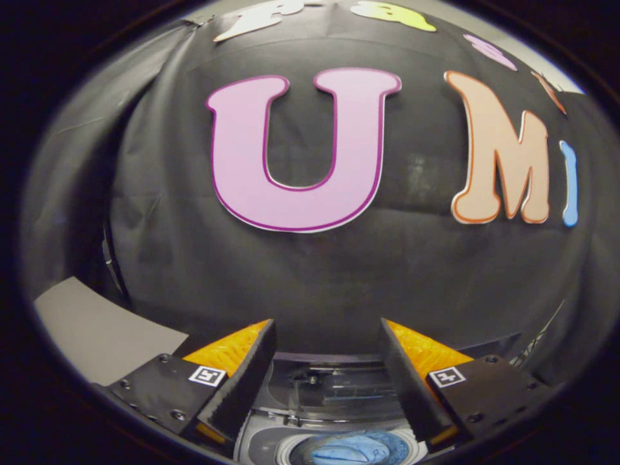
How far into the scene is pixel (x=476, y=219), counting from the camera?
Pixel (x=476, y=219) appears at a camera distance of 26.9 centimeters.

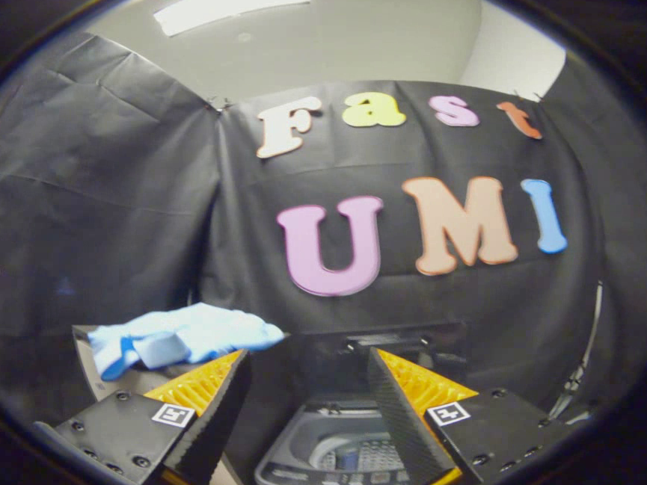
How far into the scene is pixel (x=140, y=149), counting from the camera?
Pixel (x=140, y=149) appears at a camera distance of 52.5 centimeters.

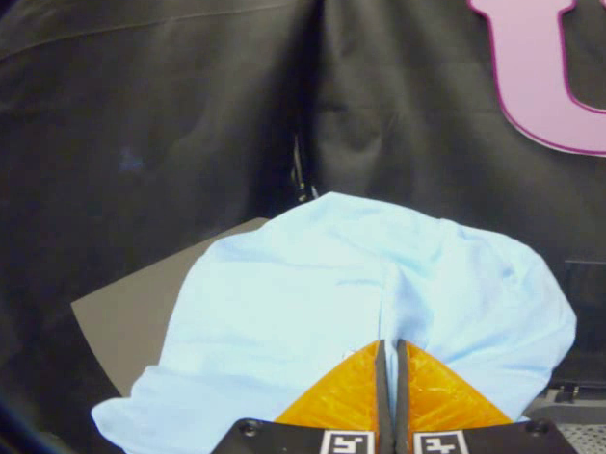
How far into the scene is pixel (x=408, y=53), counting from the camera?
Pixel (x=408, y=53) appears at a camera distance of 38.1 centimeters.

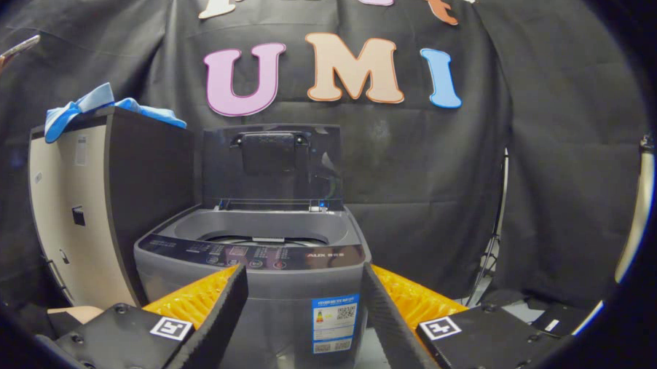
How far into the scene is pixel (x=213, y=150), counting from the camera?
Pixel (x=213, y=150) appears at a camera distance of 55.1 centimeters.

